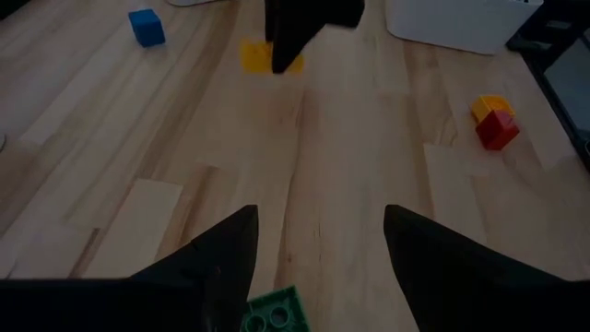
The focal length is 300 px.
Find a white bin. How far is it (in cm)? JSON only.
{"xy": [472, 26], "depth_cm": 42.3}
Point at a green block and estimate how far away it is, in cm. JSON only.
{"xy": [275, 314], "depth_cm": 19.5}
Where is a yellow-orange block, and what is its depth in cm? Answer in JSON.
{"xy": [489, 102], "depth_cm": 35.1}
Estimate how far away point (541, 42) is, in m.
0.633
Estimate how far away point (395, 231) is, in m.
0.095
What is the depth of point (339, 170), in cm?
29.6
